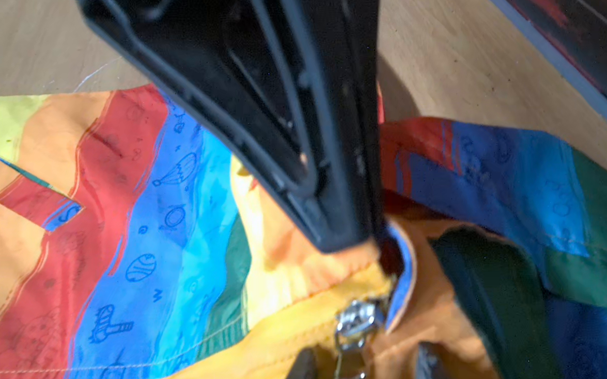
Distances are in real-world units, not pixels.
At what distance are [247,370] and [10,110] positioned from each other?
36.4 cm

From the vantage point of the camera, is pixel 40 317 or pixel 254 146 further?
pixel 40 317

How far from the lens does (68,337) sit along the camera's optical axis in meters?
0.225

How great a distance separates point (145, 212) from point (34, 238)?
7.3cm

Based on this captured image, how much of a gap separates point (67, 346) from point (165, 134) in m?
0.156

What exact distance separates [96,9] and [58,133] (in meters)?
0.293

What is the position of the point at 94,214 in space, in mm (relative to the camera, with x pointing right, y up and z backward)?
(-147, -15, -273)

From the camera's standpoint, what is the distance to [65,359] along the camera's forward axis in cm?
21.9

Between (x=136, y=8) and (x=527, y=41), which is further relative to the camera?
(x=527, y=41)

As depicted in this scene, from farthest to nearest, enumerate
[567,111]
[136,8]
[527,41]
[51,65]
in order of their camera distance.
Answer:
[51,65] → [527,41] → [567,111] → [136,8]

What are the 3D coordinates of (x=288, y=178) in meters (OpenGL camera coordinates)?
(-0.003, 0.002, -0.077)

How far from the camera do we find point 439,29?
14.08 inches

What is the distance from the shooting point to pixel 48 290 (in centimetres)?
24.2

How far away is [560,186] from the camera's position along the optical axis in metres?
0.206

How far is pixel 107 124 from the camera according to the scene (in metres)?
0.327

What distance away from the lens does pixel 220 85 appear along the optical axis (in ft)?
0.267

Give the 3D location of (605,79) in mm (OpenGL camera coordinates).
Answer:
(273, 92, -273)

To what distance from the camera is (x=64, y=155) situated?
0.311 meters

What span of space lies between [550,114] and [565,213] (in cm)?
12.2

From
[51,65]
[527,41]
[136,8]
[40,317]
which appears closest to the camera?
[136,8]

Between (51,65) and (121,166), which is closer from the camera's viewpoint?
(121,166)

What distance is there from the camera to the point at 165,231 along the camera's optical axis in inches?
10.11

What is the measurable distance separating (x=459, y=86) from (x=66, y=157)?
0.344 metres
